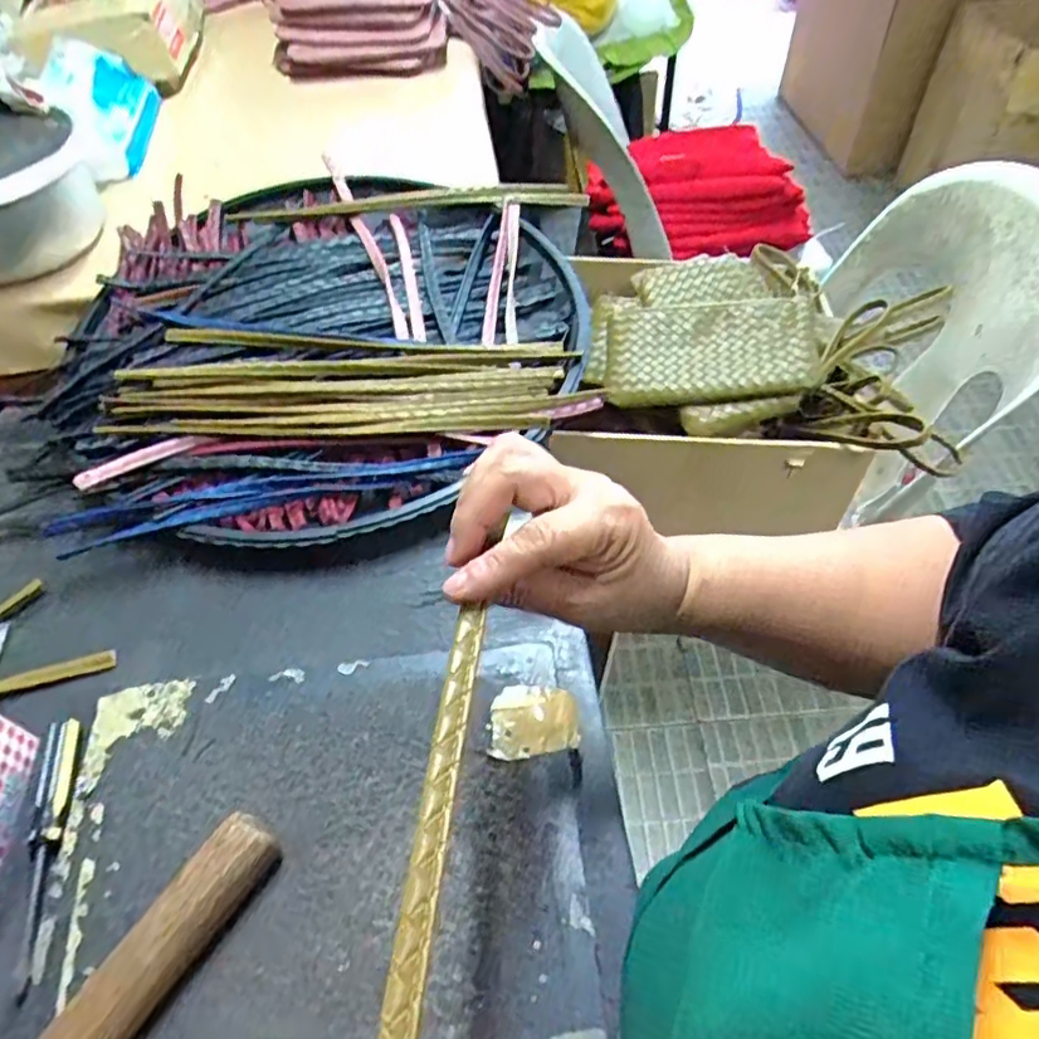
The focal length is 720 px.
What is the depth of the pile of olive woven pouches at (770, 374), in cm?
75.7
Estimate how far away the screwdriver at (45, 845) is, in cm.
37.1
